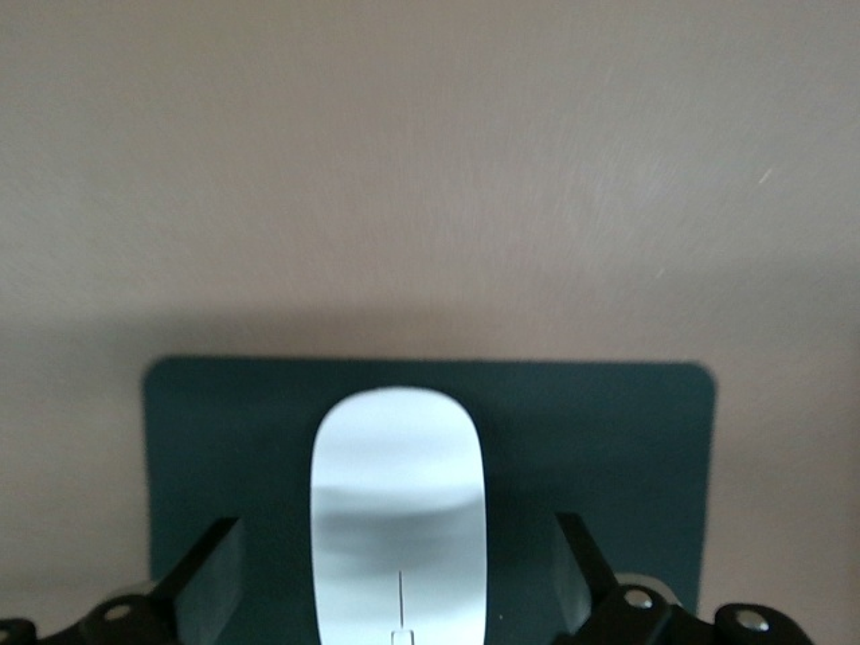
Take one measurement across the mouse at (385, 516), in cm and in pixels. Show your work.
Physical size ≈ 5.8 cm
Endpoints: (311, 516), (485, 516)
Size in pixels = 485 - 311 = 174 px
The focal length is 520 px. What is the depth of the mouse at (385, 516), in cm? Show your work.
Distance from the camera = focal length × physical size / size in pixels = 520 × 5.8 / 174 = 17.3 cm
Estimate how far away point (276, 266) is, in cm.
17.9
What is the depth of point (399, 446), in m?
0.172
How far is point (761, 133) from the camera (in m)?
0.179
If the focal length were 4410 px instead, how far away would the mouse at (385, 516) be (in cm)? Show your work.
Distance from the camera = focal length × physical size / size in pixels = 4410 × 5.8 / 174 = 147.0 cm
